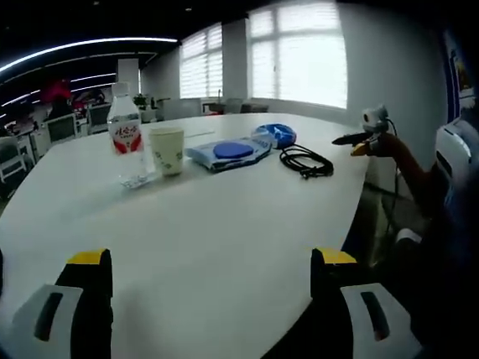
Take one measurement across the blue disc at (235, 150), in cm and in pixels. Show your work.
Actual size ≈ 9.9 cm
Edges: (213, 150), (253, 150)
Apparent size = 253 - 213 = 40 px
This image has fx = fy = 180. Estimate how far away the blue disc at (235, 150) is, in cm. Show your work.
Depth = focal length · actual size / apparent size = 180 · 9.9 / 40 = 44.5 cm
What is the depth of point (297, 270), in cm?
13.3
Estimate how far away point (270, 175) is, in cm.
32.5
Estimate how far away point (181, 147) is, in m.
0.315
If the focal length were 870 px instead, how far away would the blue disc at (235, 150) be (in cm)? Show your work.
Depth = focal length · actual size / apparent size = 870 · 9.9 / 40 = 215.3 cm
